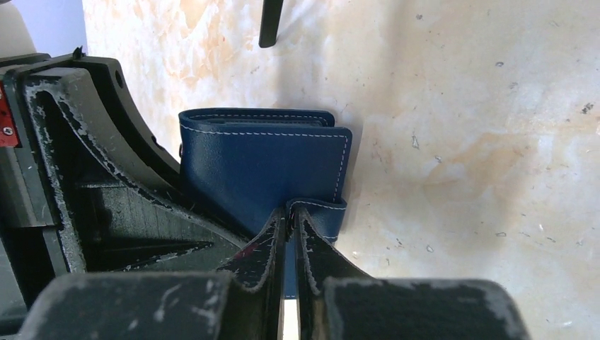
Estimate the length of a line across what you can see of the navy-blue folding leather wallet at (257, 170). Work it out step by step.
Real size: about 7.3 cm
Edge pixels: (181, 164), (343, 177)
Size in the image = sqrt((343 - 181)^2 + (177 - 164)^2) = 163 px
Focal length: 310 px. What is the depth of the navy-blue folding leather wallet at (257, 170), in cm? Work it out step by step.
Distance = focal length * real size / size in the image = 310 * 7.3 / 163 = 13.9 cm
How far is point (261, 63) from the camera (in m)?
0.189
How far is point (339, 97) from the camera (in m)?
0.152
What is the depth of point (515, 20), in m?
0.099
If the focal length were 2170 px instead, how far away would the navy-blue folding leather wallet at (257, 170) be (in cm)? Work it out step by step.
Distance = focal length * real size / size in the image = 2170 * 7.3 / 163 = 97.2 cm
